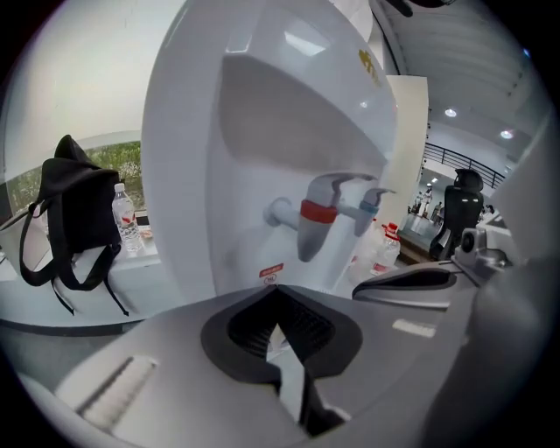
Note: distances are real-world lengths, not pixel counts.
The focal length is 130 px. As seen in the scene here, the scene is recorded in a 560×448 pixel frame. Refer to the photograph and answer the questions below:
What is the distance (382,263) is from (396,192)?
0.629 meters

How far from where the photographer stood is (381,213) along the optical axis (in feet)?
3.292

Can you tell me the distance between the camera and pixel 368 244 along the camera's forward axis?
2.592 ft

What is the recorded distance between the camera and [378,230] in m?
0.781

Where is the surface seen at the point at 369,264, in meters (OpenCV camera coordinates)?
(0.626, 0.290, 0.779)

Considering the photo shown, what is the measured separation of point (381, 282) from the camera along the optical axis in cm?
8.5

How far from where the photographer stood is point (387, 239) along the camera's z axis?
0.705 metres

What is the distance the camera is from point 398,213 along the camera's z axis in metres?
0.881

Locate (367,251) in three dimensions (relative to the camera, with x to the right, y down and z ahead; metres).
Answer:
(0.612, 0.199, 0.792)

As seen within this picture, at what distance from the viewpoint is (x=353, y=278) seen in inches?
34.30

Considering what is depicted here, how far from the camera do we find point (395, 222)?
90.9 cm
